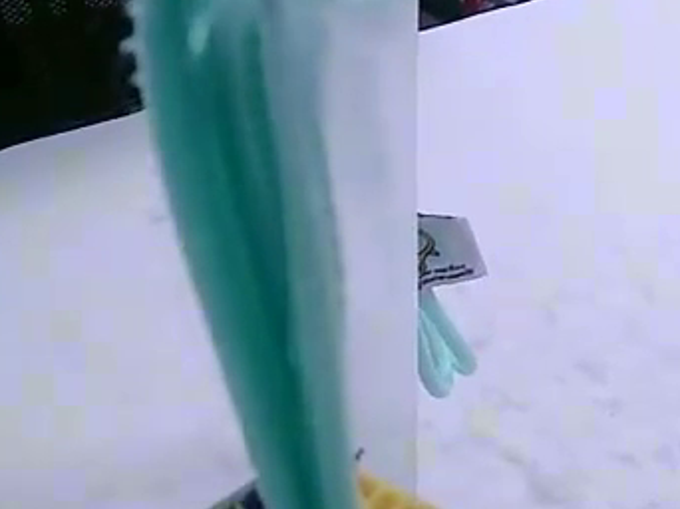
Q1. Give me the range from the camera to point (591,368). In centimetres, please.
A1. 34.9 cm.

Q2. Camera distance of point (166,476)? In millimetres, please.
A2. 320 mm.

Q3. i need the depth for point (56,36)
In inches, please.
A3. 24.7 in.

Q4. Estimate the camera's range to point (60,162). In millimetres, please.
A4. 478 mm.

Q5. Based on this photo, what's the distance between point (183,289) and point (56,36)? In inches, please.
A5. 12.1 in.

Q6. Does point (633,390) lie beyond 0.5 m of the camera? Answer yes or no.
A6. No.

